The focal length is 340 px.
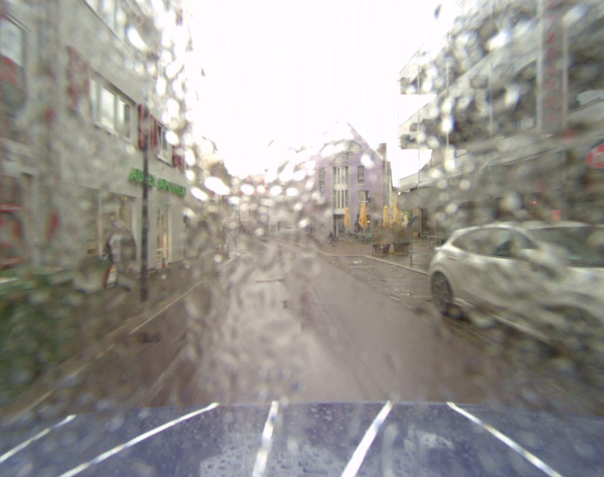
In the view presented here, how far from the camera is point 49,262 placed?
620cm

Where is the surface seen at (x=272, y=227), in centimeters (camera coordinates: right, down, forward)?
(-563, -202, 6077)

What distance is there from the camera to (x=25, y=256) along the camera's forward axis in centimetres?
588

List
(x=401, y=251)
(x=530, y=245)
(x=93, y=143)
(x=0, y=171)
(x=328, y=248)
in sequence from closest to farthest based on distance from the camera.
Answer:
(x=530, y=245)
(x=0, y=171)
(x=93, y=143)
(x=401, y=251)
(x=328, y=248)

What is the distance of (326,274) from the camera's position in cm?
1140

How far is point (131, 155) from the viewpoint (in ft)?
30.2

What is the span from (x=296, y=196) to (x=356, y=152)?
2228cm

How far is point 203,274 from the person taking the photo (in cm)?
1141

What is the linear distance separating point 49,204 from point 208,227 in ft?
76.2

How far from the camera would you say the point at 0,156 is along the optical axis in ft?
17.3

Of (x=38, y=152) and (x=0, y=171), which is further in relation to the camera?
(x=38, y=152)

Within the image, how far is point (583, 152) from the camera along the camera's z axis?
8814 millimetres

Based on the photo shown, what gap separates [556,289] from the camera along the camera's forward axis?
3.68 m

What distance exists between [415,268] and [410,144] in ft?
37.2

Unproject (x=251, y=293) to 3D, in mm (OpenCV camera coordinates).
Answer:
(-1343, 1410, 8667)

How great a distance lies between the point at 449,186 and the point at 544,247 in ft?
39.0

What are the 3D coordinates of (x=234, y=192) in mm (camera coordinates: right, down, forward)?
(-14494, -9631, 70049)

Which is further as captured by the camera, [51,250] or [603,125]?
[603,125]

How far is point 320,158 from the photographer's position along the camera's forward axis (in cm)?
4024

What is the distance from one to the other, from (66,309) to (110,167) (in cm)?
543

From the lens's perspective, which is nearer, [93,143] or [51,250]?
[51,250]

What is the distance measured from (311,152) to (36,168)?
36004 mm

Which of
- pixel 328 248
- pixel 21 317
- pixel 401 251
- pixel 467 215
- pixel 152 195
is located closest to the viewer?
pixel 21 317
